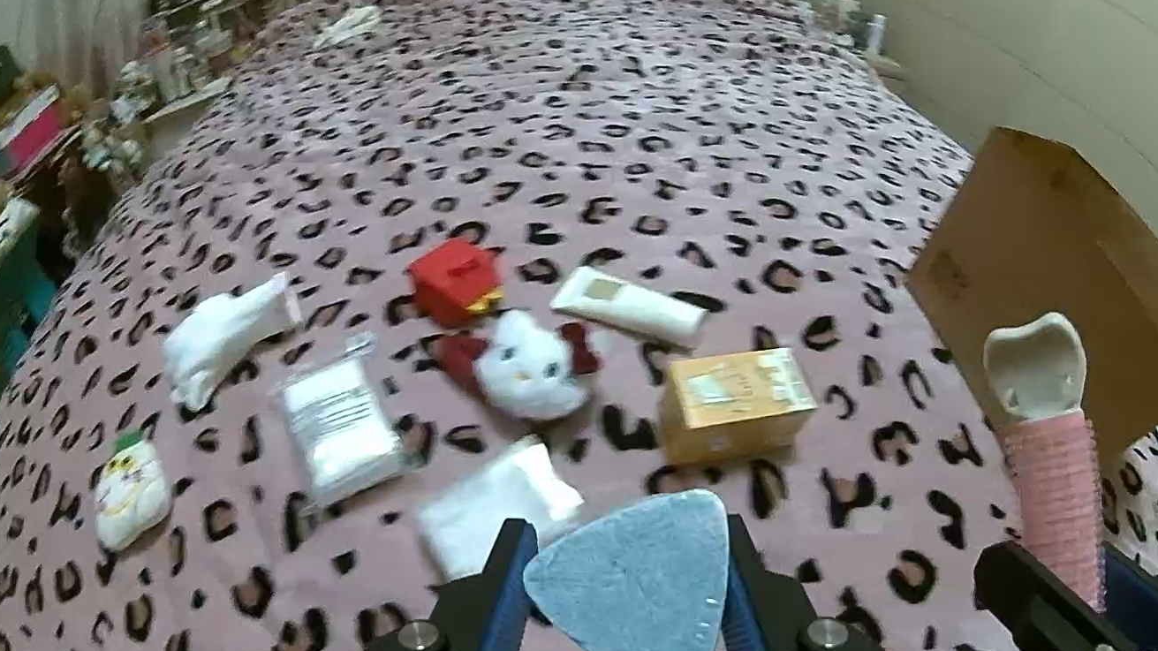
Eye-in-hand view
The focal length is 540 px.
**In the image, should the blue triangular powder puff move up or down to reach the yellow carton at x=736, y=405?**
Up.

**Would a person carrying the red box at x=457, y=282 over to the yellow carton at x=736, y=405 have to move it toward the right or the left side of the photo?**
Right.

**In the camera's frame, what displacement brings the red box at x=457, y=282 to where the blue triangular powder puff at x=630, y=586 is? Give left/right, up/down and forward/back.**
Right 117mm, down 112mm, back 268mm.

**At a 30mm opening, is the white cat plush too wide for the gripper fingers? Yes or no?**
Yes.

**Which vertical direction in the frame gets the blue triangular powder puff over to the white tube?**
Up.

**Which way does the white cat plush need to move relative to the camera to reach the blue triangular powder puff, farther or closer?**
Closer.

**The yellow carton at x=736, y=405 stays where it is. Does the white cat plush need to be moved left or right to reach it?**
Right.

